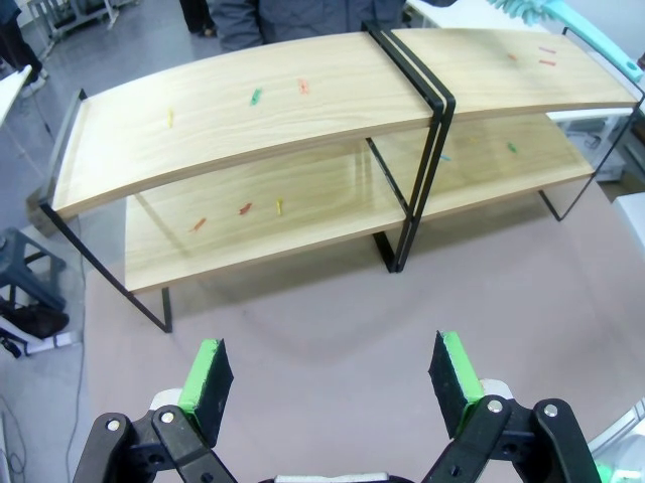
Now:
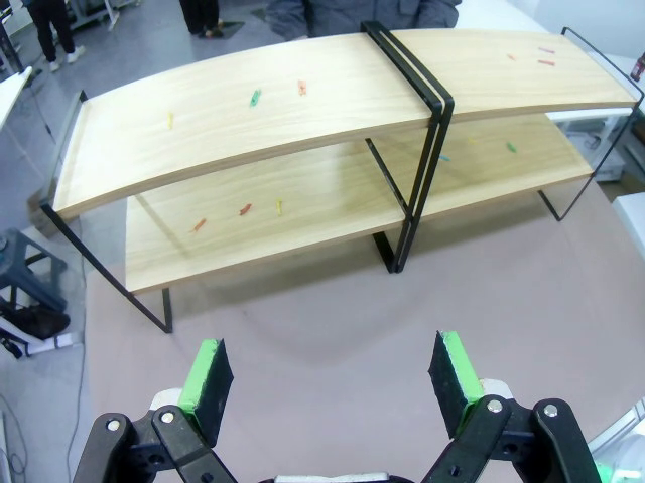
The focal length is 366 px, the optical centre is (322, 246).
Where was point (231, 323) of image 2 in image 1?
[230, 323]
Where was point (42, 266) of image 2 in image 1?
[41, 265]
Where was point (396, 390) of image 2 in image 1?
[396, 391]
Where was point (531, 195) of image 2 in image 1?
[532, 195]
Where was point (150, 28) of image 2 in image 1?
[150, 27]
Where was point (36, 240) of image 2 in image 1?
[35, 239]
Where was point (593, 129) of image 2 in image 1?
[593, 129]
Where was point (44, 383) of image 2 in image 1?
[43, 383]
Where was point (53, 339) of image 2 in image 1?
[52, 338]
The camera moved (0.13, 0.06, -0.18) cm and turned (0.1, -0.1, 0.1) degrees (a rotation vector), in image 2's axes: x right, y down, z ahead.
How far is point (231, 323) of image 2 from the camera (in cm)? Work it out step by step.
Match in image 1: (230, 323)
Lens distortion: small
Corrected for the turn = (230, 323) rotated by (-0.1, 0.1, -0.1) degrees = (231, 324)
Disparity in y = 324 − 323 = 1 px, too small to triangulate
Depth by eye ≈ 59.0 cm
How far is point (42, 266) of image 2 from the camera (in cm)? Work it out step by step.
Match in image 1: (41, 265)
Lens distortion: too large to triangulate
Depth by eye ≈ 142.6 cm
